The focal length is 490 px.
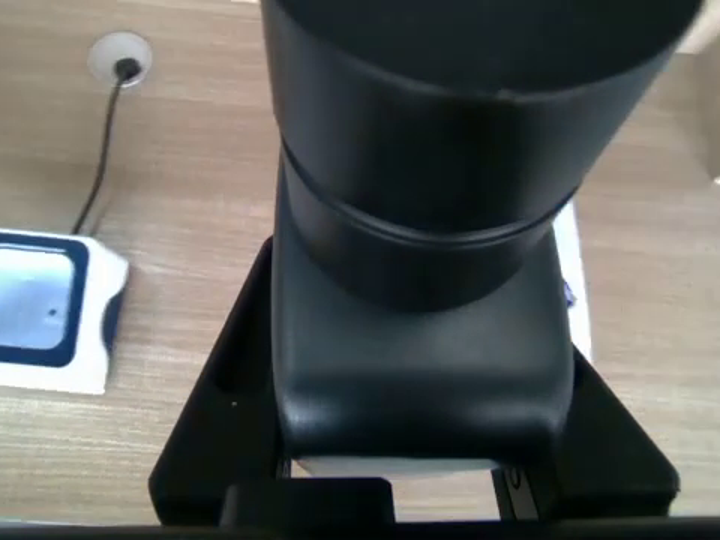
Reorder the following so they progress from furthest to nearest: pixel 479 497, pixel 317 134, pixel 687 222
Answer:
pixel 687 222 > pixel 479 497 > pixel 317 134

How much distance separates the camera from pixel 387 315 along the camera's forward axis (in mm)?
70

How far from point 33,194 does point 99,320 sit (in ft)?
0.481

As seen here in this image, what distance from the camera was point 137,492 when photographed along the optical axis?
0.357 metres

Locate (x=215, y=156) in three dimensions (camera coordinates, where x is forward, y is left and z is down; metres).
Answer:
(0.430, 0.130, -0.102)

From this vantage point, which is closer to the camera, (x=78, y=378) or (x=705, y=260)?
(x=78, y=378)

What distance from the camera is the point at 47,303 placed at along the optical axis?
322 mm

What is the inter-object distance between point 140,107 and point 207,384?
426 millimetres

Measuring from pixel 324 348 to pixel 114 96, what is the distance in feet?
1.487

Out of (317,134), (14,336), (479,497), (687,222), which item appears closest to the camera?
(317,134)

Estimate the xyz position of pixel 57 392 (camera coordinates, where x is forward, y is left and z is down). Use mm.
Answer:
(362, 234, 95)

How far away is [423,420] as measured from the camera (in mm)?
68

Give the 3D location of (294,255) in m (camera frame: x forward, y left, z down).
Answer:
(0.072, 0.010, -0.002)

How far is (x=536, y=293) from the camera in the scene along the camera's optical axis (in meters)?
0.073

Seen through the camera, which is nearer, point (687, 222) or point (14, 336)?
point (14, 336)

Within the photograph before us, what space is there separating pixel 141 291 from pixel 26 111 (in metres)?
0.201

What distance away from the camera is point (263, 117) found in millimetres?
447

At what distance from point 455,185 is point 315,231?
2.2 cm

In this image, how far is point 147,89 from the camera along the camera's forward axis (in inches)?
17.19

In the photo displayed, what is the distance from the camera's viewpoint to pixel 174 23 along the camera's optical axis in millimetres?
458

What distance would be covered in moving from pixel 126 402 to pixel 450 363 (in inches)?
14.60

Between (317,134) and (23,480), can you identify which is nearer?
(317,134)

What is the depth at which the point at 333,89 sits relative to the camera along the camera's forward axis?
0.042 meters
